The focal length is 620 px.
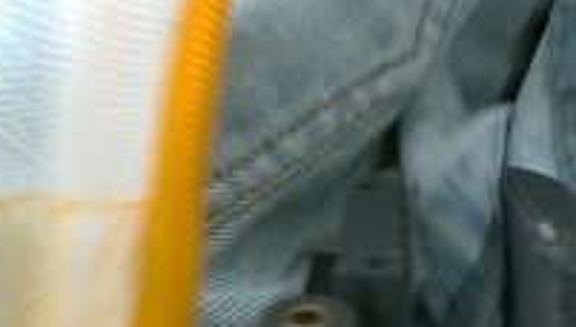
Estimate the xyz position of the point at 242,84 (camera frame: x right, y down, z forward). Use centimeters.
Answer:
(-0.7, -1.2, 10.1)

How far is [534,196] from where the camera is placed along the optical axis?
0.288 ft

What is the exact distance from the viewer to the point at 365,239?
82mm

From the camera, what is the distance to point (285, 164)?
0.329 feet

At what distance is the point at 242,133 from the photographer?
0.10 m

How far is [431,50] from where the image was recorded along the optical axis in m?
0.10

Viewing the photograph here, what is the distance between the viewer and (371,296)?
0.07 m

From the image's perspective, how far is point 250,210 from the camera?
10.0 cm

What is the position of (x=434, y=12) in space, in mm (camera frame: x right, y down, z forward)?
(25, -26, 104)

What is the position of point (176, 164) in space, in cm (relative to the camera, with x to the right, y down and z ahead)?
(-1.6, 0.0, 9.8)

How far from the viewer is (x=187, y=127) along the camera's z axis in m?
0.10

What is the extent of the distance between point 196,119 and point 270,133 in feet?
0.04

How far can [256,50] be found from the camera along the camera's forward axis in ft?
0.33
